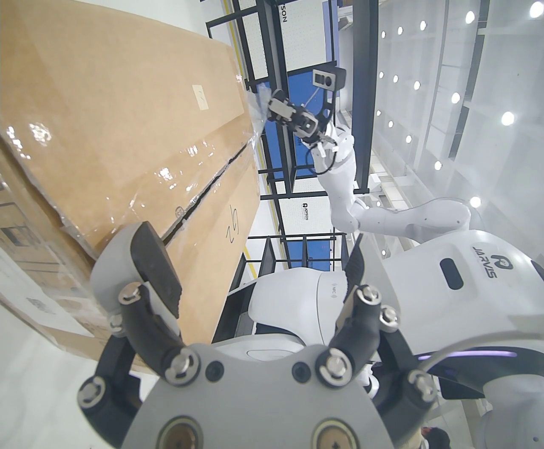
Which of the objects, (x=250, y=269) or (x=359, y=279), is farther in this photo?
(x=250, y=269)

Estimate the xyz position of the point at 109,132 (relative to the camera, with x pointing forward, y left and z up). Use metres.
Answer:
(0.094, 0.073, 0.046)

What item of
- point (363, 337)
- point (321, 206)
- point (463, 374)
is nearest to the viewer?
point (363, 337)

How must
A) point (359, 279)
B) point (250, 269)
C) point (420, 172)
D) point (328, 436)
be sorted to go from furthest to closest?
point (420, 172) → point (250, 269) → point (359, 279) → point (328, 436)

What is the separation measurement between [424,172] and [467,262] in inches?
230.32

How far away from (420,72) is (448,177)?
2.524 m

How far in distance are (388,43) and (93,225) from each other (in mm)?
7091

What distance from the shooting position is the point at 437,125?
14.154 feet

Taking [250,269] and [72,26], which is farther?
[250,269]

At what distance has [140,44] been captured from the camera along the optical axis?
11.3 centimetres

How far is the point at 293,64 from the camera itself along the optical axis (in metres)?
2.303

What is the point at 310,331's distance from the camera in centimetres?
46.6

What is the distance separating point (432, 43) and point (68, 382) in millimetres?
6943

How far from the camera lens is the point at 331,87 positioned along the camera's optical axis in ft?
1.282

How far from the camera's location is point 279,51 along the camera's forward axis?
86.0 centimetres

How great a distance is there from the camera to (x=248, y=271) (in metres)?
2.325

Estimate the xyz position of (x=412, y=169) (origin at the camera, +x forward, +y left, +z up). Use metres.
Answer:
(4.912, -3.805, 1.452)

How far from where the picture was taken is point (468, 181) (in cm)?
398.4

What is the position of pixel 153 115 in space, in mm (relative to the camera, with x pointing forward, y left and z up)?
(122, 66, 70)

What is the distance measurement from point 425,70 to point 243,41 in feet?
15.252

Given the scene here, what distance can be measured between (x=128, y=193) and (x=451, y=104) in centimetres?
631.5

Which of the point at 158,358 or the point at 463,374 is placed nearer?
the point at 158,358

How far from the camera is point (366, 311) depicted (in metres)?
0.073
